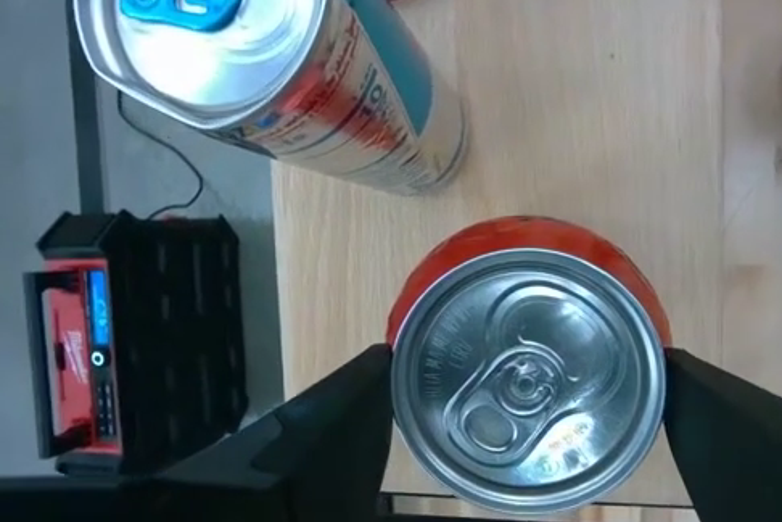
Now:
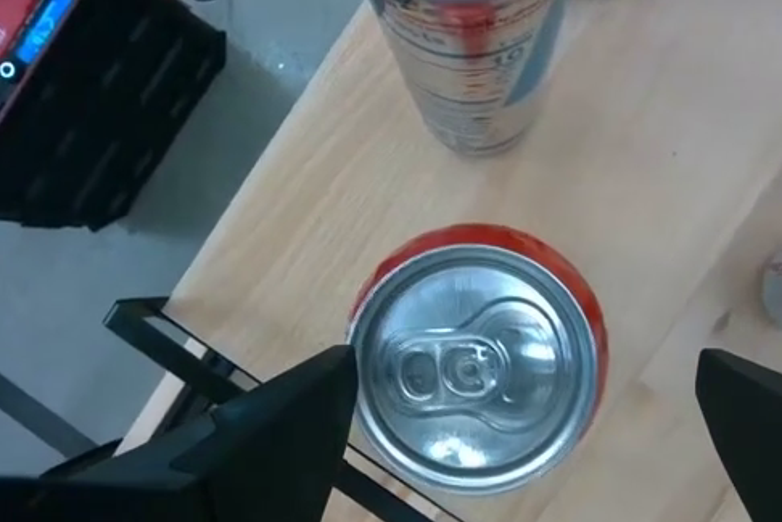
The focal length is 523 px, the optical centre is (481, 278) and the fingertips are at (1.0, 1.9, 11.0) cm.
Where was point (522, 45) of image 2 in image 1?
[375, 84]
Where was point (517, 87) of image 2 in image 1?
[412, 114]
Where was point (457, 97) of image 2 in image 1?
[374, 158]
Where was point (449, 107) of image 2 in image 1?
[376, 170]
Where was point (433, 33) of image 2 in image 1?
[289, 134]
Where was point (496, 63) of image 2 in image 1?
[368, 113]
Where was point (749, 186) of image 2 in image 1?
[701, 28]
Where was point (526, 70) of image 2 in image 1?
[406, 95]
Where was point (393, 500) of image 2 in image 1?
out of view
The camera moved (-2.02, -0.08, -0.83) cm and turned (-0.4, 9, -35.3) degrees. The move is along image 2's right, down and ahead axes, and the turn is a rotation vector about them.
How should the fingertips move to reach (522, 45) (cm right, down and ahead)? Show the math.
In image 1: (375, 84)
Lens distortion: small
With the camera's turn undone = (375, 84) rotated by (0.4, -9, 35.3) degrees = (430, 24)
Disparity in x = 430 − 522 = -92 px
Pixels from centre = 430 − 481 = -51 px
Depth = (focal length × move right − pixels from centre × move ahead) ÷ disparity = (523 × (-2.02) − (-51) × (-0.83)) ÷ (-92) = (-1056.46 − 42.33) ÷ (-92) = -1098.79 ÷ (-92) = 11.9 cm
Right of the camera = (x − centre x) × depth ÷ focal length = (522 − 481) × 11.9 ÷ 523 = 0.9 cm
Down from the camera = (y − centre y) × depth ÷ focal length = (45 − 278) × 11.9 ÷ 523 = -5.3 cm
From the fingertips = (right, down, depth) − fingertips = (0.9, -5.3, 11.9) − (1.0, 1.9, 11.0) = (-0.1, -7.2, 0.9) cm
If I closed now, would that point be between the fingertips? no
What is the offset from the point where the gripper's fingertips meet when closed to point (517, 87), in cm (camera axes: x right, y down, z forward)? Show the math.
In image 1: (412, 114)
Lens distortion: small
With the camera's turn undone = (412, 114) rotated by (0.4, -9, 35.3) degrees = (444, 73)
Disparity in x = 444 − 517 = -73 px
Pixels from centre = 444 − 481 = -37 px
Depth = (focal length × move right − pixels from centre × move ahead) ÷ disparity = (523 × (-2.02) − (-37) × (-0.83)) ÷ (-73) = (-1056.46 − 30.71) ÷ (-73) = -1087.17 ÷ (-73) = 14.9 cm
Right of the camera = (x − centre x) × depth ÷ focal length = (517 − 481) × 14.9 ÷ 523 = 1.0 cm
Down from the camera = (y − centre y) × depth ÷ focal length = (87 − 278) × 14.9 ÷ 523 = -5.4 cm
From the fingertips = (right, down, depth) − fingertips = (1.0, -5.4, 14.9) − (1.0, 1.9, 11.0) = (0.0, -7.3, 3.9) cm
If I closed now, would that point be between the fingertips? no
